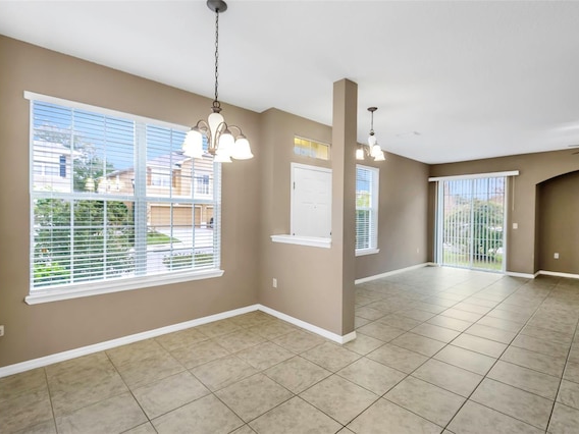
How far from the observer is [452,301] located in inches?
180

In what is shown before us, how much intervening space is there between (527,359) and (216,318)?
3281 millimetres

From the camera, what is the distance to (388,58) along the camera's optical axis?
2682 mm

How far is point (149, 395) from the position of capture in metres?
2.26

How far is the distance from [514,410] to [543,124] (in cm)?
412

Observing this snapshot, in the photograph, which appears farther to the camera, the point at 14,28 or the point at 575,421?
the point at 14,28

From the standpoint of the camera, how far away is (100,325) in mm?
2972

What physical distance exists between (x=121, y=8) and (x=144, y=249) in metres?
2.13

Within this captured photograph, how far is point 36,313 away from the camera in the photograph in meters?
2.66

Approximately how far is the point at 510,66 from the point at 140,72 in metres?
3.56

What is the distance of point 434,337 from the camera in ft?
10.6

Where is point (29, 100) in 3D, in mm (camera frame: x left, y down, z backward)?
(2169, -974, -2611)

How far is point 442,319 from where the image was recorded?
3.78 metres

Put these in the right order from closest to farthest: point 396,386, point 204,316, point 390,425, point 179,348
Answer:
point 390,425, point 396,386, point 179,348, point 204,316

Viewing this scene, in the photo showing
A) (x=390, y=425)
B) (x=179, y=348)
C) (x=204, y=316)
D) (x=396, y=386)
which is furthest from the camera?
(x=204, y=316)

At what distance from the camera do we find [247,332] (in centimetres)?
340

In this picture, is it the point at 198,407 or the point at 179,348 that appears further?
the point at 179,348

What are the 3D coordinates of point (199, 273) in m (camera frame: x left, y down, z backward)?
(1.06, 0.67, -3.61)

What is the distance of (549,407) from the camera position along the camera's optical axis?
2.06 m

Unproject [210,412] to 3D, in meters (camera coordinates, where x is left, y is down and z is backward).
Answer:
(0.53, 1.33, -2.08)

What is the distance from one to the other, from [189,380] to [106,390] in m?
0.58

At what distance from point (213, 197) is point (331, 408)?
8.53 feet

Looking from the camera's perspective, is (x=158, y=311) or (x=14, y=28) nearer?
(x=14, y=28)
